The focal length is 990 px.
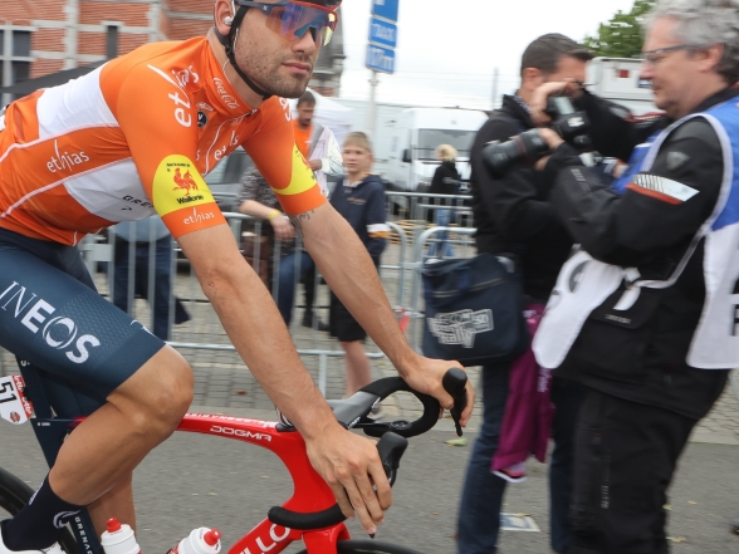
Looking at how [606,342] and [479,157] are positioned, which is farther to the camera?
[479,157]

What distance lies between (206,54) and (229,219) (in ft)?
14.5

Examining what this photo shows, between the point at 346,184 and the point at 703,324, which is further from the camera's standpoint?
the point at 346,184

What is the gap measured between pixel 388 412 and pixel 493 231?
296cm

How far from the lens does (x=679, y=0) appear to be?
9.51ft

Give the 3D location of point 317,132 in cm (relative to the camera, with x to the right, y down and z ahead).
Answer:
(-40, -111, 764)

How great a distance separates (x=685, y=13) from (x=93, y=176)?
170cm

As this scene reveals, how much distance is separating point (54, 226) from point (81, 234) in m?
0.13

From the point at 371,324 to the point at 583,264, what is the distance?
0.78 m

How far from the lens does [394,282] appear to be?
723 centimetres

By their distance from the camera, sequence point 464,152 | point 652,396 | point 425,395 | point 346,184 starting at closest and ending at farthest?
1. point 425,395
2. point 652,396
3. point 346,184
4. point 464,152

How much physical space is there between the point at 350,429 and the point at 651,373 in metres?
1.04

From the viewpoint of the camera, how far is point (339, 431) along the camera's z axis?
2.02 metres

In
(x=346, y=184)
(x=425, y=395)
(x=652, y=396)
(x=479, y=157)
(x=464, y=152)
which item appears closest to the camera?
(x=425, y=395)

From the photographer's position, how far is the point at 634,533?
9.30 ft

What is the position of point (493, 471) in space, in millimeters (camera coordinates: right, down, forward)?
(462, 732, 3765)

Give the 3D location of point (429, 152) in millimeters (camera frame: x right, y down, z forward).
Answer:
(1678, -3535, 28501)

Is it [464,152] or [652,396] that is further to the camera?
[464,152]

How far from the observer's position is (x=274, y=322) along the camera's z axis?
209 cm

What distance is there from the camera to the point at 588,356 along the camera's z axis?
2875 millimetres

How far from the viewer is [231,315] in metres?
2.09

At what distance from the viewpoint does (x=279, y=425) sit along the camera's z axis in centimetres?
229

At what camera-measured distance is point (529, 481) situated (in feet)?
17.4
